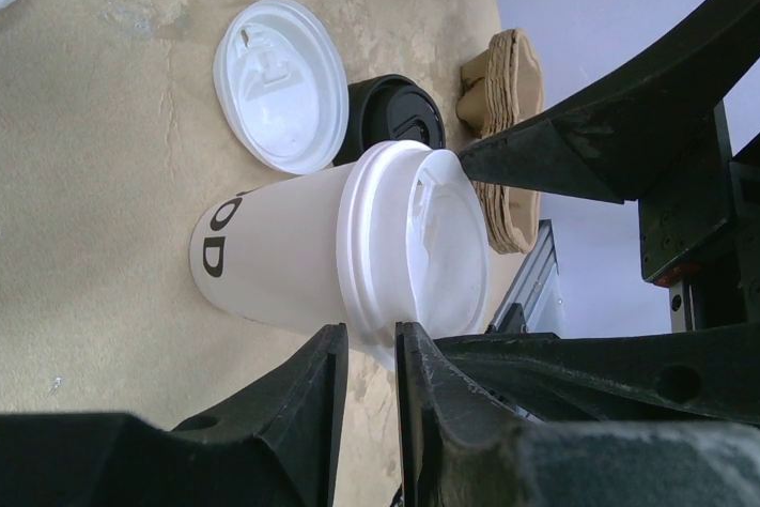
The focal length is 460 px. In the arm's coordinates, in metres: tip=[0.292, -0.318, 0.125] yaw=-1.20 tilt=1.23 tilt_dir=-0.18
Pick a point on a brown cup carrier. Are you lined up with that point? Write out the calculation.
Brown cup carrier: pixel (501, 100)
Going straight down, the gripper lands at: (373, 332)
Error right in the image ≈ 0.265 m
Error up in the image ≈ 0.194 m
Image right, in the arm's axes = (cos(yaw), sin(yaw)) = (cos(-1.20), sin(-1.20)) = (0.362, -0.932)
Image up, in the arm's axes = (-sin(yaw), cos(yaw)) = (0.932, 0.362)
Move = error right × image right + error up × image up = 0.265 × (0.362, -0.932) + 0.194 × (0.932, 0.362) = (0.277, -0.177) m
Target = tip + move = (0.292, -0.318) + (0.277, -0.177) = (0.569, -0.495) m
Length of the move = √(0.277² + (-0.177)²) = 0.329 m
Lined up (within 0.02 m)? 0.329 ≥ 0.02, so no
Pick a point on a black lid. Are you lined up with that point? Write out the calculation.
Black lid: pixel (394, 113)
Going straight down, the gripper lands at: (373, 332)
Error right in the image ≈ 0.115 m
Error up in the image ≈ 0.130 m
Image right, in the arm's axes = (cos(yaw), sin(yaw)) = (cos(-1.20), sin(-1.20)) = (0.362, -0.932)
Image up, in the arm's axes = (-sin(yaw), cos(yaw)) = (0.932, 0.362)
Move = error right × image right + error up × image up = 0.115 × (0.362, -0.932) + 0.130 × (0.932, 0.362) = (0.163, -0.060) m
Target = tip + move = (0.292, -0.318) + (0.163, -0.060) = (0.455, -0.378) m
Length of the move = √(0.163² + (-0.060)²) = 0.174 m
Lined up (within 0.02 m)? 0.174 ≥ 0.02, so no
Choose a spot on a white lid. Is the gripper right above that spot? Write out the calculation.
White lid: pixel (278, 67)
Going straight down, the gripper lands at: (373, 332)
Error right in the image ≈ 0.047 m, after correcting for the viewing angle (in raw pixels, the point is left of the landing spot)
Error up in the image ≈ 0.140 m
Image right, in the arm's axes = (cos(yaw), sin(yaw)) = (cos(-1.20), sin(-1.20)) = (0.362, -0.932)
Image up, in the arm's axes = (-sin(yaw), cos(yaw)) = (0.932, 0.362)
Move = error right × image right + error up × image up = 0.047 × (0.362, -0.932) + 0.140 × (0.932, 0.362) = (0.147, 0.007) m
Target = tip + move = (0.292, -0.318) + (0.147, 0.007) = (0.439, -0.311) m
Length of the move = √(0.147² + 0.007²) = 0.147 m
Lined up (within 0.02 m)? 0.147 ≥ 0.02, so no
